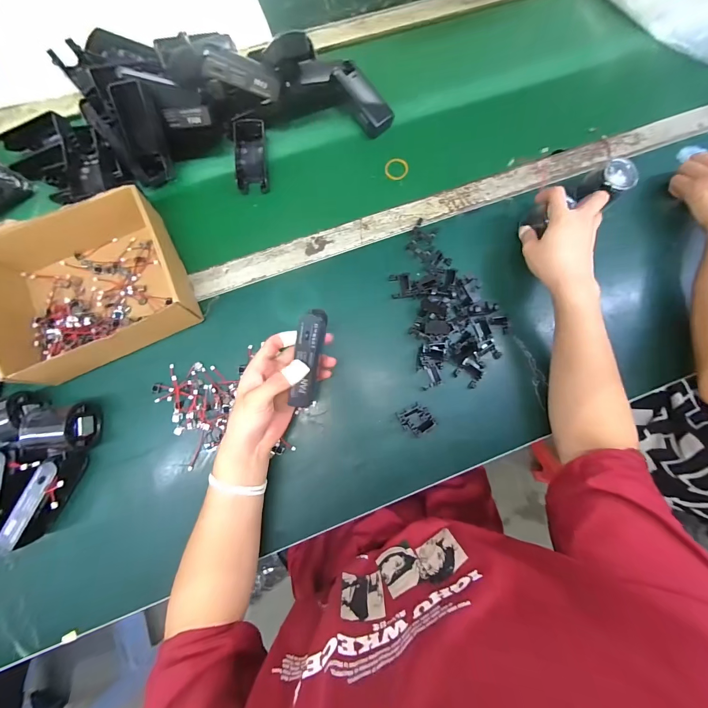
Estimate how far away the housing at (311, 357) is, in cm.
34.2
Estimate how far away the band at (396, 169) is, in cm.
50.3
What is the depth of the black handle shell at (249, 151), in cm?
47.6
